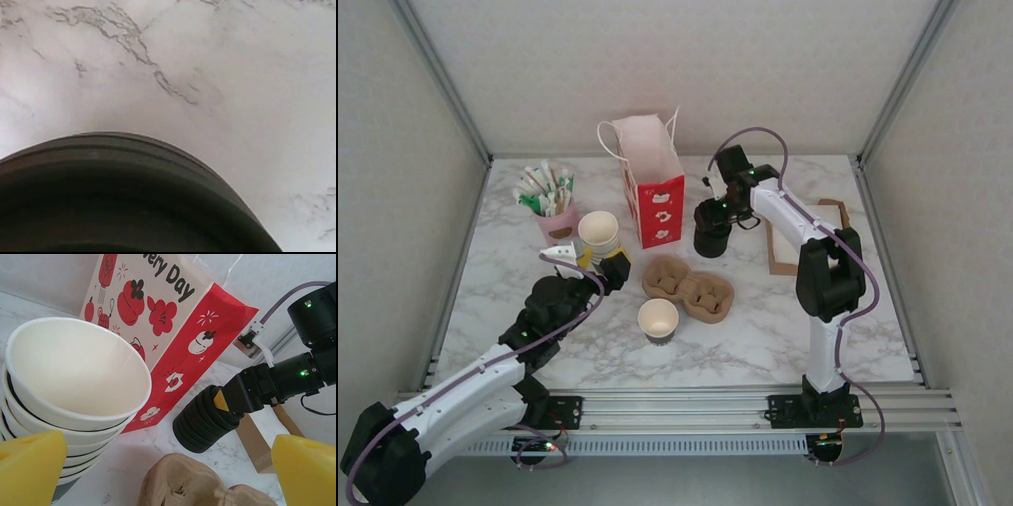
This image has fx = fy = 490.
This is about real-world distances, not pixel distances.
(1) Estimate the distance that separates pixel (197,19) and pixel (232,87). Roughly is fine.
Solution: 3 centimetres
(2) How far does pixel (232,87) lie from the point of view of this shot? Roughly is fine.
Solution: 19 centimetres
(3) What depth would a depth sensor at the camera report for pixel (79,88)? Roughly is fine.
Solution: 19 centimetres
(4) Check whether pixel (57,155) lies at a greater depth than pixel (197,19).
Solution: Nope
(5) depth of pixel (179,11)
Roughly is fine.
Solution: 19 centimetres
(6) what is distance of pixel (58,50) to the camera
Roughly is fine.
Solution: 19 centimetres
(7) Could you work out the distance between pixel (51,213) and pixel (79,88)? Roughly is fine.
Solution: 12 centimetres
